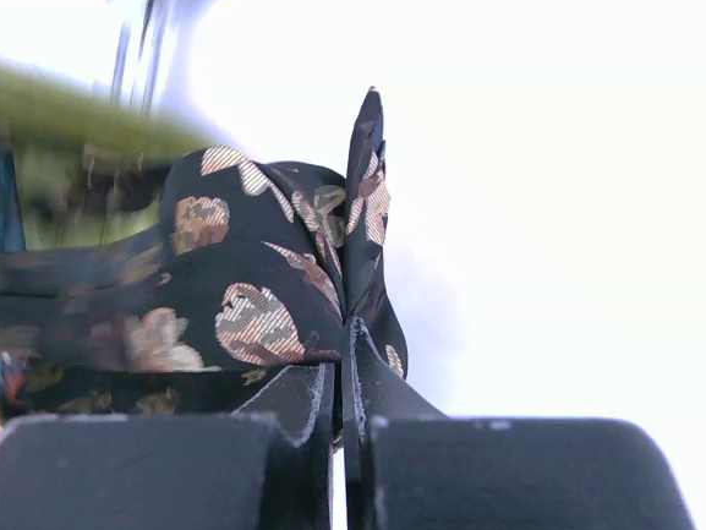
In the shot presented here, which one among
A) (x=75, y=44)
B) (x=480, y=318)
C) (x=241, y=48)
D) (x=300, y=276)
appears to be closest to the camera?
(x=300, y=276)

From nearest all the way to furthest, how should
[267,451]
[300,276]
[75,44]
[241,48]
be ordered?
[267,451], [300,276], [241,48], [75,44]

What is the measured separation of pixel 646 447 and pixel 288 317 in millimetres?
96

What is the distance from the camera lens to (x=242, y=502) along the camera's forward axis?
0.031 metres

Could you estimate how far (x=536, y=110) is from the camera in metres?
0.204

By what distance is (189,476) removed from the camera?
3.2cm

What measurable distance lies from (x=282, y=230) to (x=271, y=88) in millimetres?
236

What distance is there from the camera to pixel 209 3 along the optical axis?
411 millimetres

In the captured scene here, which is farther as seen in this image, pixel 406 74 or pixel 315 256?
pixel 406 74

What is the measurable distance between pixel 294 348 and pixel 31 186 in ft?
0.971

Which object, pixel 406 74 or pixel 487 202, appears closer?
pixel 487 202

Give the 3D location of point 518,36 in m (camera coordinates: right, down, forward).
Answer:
(0.073, -0.102, 0.212)

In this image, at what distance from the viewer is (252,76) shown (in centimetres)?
36.0

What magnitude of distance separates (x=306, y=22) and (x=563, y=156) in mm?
208

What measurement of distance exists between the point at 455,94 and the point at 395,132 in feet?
0.129

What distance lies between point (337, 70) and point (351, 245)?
0.193 metres

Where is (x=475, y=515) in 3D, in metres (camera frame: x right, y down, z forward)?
(0.008, 0.016, 0.030)

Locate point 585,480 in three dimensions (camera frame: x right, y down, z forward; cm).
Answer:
(1.5, 1.4, 3.2)

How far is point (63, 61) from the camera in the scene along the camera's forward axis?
0.399 m

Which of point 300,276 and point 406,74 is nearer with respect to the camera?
point 300,276

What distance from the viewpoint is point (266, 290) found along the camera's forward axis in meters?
0.128

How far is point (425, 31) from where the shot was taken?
0.248 meters

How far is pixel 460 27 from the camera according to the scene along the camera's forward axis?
0.765ft
